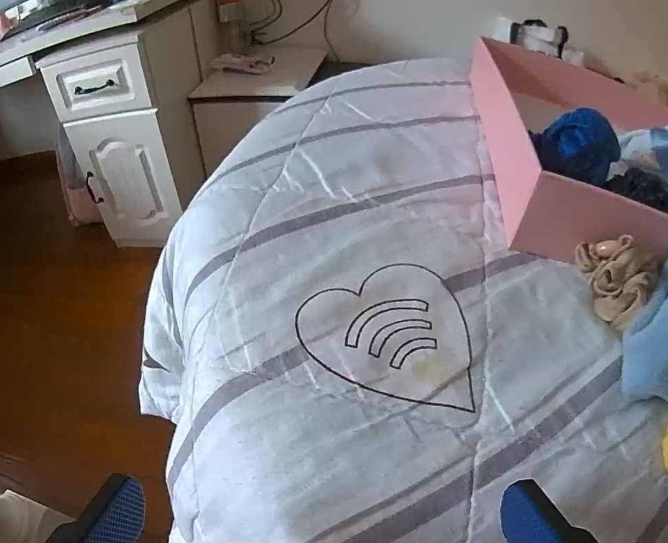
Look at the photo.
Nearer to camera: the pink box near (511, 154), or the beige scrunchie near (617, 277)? the beige scrunchie
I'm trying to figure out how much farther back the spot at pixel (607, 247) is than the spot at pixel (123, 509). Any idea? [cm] 9 centimeters
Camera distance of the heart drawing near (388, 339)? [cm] 16 centimeters
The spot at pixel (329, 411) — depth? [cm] 14 centimeters
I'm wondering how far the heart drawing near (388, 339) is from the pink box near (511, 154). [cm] 13 centimeters
